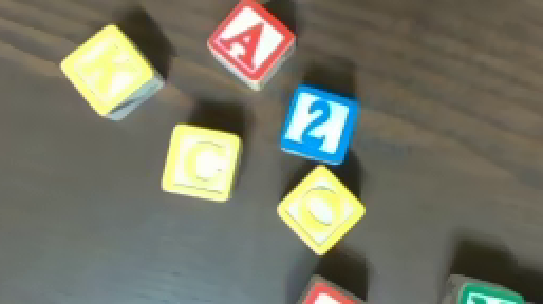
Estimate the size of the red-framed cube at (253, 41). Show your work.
True span ≈ 3.1 cm
Edge pixels: (229, 70), (274, 17)
Span in pixels = √((274 - 229)² + (70 - 17)²) = 70 px
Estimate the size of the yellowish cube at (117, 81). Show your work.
True span ≈ 3.5 cm
Edge pixels: (85, 43), (137, 105)
Span in pixels = √((137 - 85)² + (105 - 43)²) = 81 px
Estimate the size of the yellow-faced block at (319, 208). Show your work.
True span ≈ 3.0 cm
Edge pixels: (297, 186), (345, 234)
Span in pixels = √((345 - 297)² + (234 - 186)²) = 68 px
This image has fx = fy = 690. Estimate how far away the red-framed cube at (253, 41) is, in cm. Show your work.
Distance from the camera = focal length × true span / span in pixels = 690 × 3.1 / 70 = 30.6 cm
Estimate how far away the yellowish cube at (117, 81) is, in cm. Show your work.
Distance from the camera = focal length × true span / span in pixels = 690 × 3.5 / 81 = 29.8 cm
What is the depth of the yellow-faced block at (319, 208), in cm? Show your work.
Distance from the camera = focal length × true span / span in pixels = 690 × 3.0 / 68 = 30.4 cm
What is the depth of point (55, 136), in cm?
32.7
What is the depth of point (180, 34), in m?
0.337
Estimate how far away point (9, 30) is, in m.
0.329
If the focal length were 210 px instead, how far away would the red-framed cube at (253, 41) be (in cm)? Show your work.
Distance from the camera = focal length × true span / span in pixels = 210 × 3.1 / 70 = 9.3 cm
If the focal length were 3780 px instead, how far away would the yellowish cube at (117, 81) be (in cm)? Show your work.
Distance from the camera = focal length × true span / span in pixels = 3780 × 3.5 / 81 = 163.3 cm
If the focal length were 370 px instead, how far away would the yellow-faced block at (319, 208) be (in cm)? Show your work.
Distance from the camera = focal length × true span / span in pixels = 370 × 3.0 / 68 = 16.3 cm
